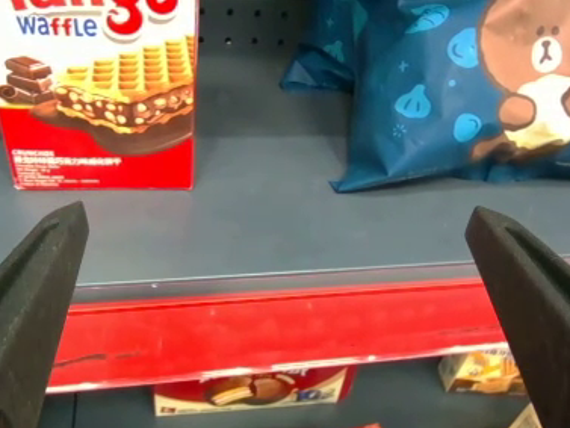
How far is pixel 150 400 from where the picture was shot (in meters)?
0.590

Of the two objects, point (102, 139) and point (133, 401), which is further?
point (133, 401)

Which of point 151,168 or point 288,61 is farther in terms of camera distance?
point 288,61

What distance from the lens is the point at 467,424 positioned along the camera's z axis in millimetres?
661

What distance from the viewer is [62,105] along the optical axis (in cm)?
23.2

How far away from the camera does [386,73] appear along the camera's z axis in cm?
28.2

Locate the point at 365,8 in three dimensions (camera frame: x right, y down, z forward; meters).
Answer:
(0.051, -0.131, 0.323)

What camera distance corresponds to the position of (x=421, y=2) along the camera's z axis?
0.902 feet

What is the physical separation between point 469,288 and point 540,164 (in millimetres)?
101

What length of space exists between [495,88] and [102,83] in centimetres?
20.1

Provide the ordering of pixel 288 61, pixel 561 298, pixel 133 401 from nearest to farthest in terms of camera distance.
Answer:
1. pixel 561 298
2. pixel 288 61
3. pixel 133 401

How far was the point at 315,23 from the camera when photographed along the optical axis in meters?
0.400

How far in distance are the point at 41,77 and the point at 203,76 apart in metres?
0.202

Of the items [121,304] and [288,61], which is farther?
[288,61]

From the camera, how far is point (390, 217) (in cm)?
27.6

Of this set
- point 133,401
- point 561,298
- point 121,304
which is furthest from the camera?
point 133,401

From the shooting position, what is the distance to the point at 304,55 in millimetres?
408

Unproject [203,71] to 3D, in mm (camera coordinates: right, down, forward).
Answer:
(-70, -121, 420)

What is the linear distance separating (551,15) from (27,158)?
281 millimetres

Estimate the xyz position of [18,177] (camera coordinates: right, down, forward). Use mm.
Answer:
(-141, -19, 250)

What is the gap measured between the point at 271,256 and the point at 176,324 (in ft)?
0.183

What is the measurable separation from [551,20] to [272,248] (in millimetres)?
188

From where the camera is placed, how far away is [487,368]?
67.4 centimetres
